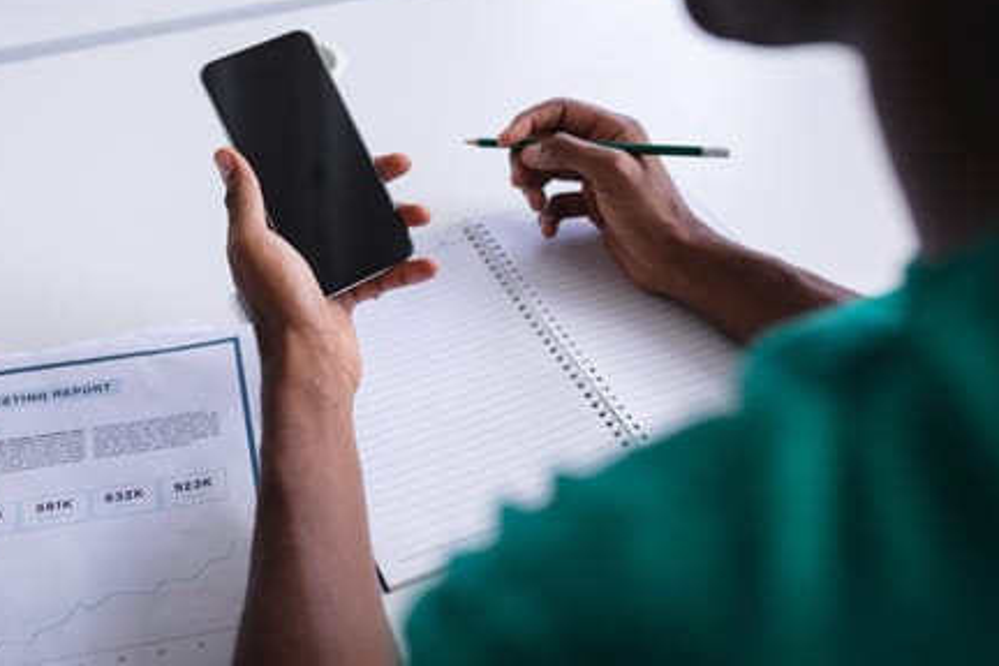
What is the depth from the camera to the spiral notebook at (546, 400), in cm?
80.0
